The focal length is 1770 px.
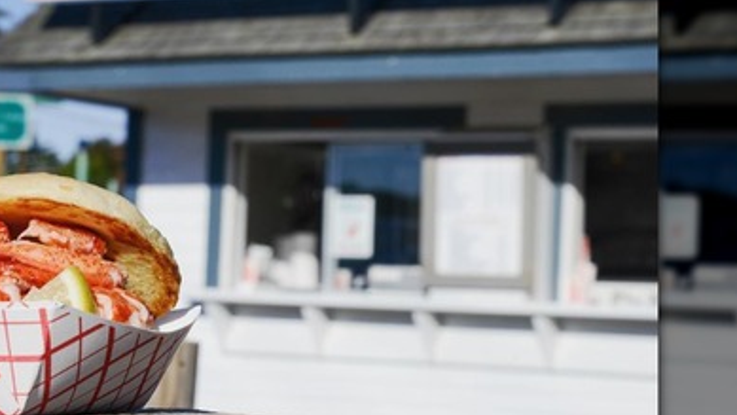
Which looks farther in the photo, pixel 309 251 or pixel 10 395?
pixel 309 251

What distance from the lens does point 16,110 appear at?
11.4m

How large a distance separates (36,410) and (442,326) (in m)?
6.68

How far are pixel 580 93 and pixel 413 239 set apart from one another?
3.50ft

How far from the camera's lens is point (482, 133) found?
8.28 metres

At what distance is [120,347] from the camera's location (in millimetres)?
1563

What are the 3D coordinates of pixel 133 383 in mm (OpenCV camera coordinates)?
(-222, 167, 1662)

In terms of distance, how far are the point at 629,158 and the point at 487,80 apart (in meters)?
0.73

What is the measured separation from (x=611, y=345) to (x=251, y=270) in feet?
5.94

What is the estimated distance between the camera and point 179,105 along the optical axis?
8811 mm

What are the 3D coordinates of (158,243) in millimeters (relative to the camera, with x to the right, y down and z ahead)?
(-198, 34, 1660)

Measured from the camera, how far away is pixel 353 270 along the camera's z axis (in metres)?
8.61

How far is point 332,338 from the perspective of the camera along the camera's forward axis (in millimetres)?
8325

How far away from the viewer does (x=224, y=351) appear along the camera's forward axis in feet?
27.9

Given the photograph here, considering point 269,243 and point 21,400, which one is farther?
point 269,243

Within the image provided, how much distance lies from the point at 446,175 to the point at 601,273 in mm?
850

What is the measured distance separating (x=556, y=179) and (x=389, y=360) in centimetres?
113

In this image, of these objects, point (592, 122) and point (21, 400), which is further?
point (592, 122)

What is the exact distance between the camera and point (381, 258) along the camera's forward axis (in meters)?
8.53

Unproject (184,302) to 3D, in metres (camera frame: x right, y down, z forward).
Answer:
(-0.89, 0.46, 8.52)

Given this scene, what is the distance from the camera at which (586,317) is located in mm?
7829
